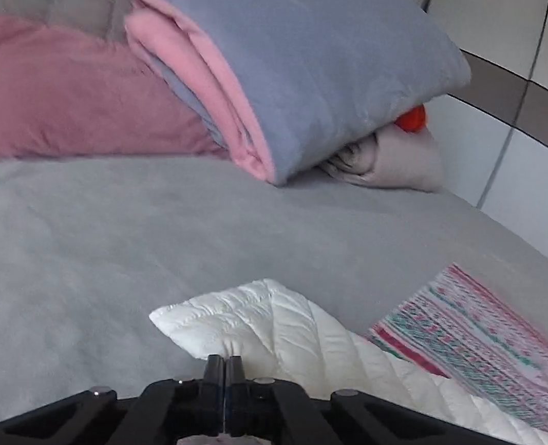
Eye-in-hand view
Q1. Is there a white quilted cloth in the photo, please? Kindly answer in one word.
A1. Yes

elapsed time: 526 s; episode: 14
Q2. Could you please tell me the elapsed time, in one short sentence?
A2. The elapsed time is 526 s.

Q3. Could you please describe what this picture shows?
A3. A black gripper is at the bottom of the view, over a bed with a grey cover, where there is a white quilted cloth, a striped patterned textile, a pink pillow and a folded grey-blue and pink blanket.

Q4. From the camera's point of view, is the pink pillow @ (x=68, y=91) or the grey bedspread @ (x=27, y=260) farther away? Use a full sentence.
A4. When the grey bedspread @ (x=27, y=260) and the pink pillow @ (x=68, y=91) are compared by camera distance, the farther is the pink pillow.

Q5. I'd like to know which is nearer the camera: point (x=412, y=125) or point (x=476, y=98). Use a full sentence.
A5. Between point (x=476, y=98) and point (x=412, y=125), the nearer to the camera turns out to be point (x=412, y=125).

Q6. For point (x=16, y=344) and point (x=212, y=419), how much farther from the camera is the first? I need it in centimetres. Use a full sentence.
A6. Depth-wise, point (x=16, y=344) exceeds point (x=212, y=419) by 6.1 cm.

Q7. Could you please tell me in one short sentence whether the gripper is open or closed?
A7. The gripper appears to be closed.

